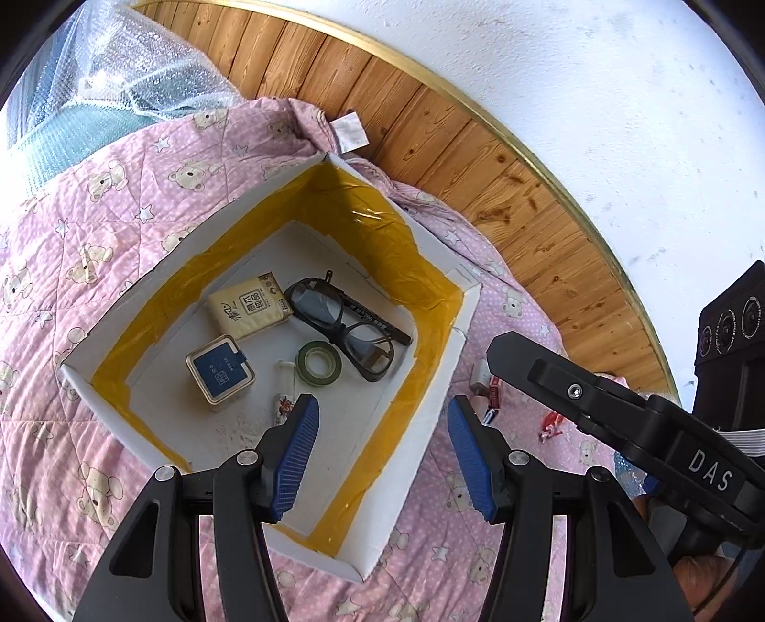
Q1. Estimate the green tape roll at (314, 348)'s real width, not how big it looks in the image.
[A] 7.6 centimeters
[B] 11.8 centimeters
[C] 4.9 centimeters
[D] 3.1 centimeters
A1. C

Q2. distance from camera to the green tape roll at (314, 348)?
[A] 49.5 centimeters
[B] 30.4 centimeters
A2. B

